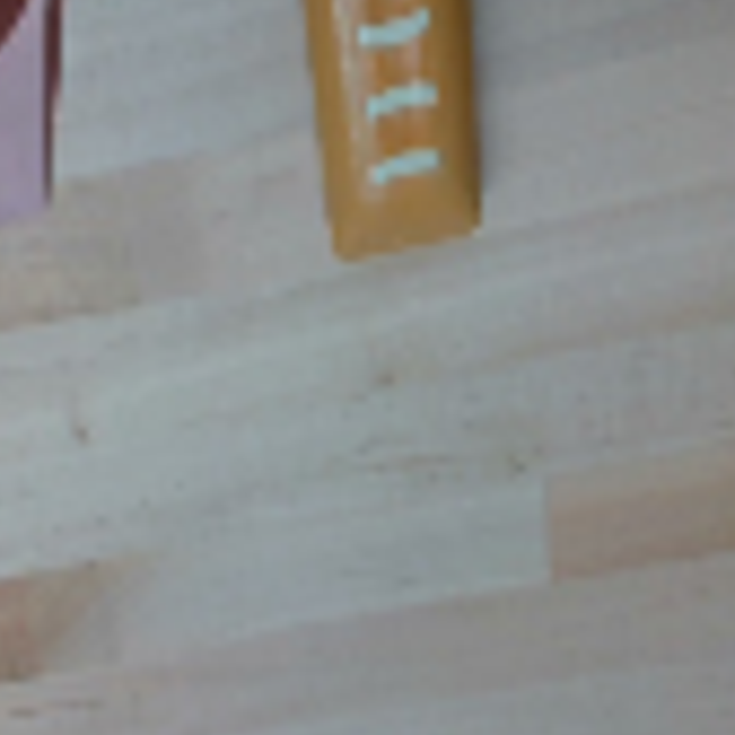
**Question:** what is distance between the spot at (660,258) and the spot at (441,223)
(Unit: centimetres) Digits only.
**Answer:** 8.3

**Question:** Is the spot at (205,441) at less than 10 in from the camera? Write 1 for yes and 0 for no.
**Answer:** 0

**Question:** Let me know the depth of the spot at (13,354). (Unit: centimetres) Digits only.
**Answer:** 37.1

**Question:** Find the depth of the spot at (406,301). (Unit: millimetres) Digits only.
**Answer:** 370

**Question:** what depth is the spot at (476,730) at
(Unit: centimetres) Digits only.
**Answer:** 43.8

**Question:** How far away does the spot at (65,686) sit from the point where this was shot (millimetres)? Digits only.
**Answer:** 424

